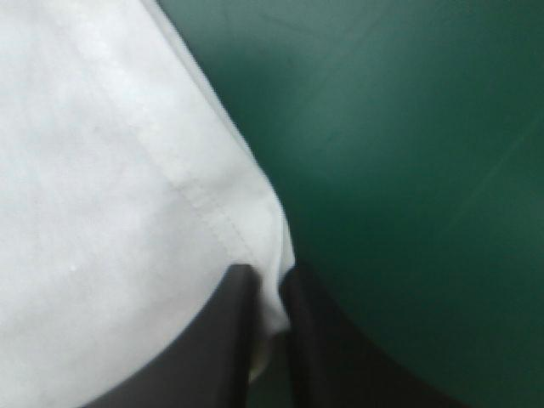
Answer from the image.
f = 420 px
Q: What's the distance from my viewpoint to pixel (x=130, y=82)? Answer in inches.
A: 4 in
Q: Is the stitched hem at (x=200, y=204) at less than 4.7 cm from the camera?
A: nope
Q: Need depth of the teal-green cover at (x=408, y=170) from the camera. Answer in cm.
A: 11 cm
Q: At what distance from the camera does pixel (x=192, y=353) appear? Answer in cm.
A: 7 cm
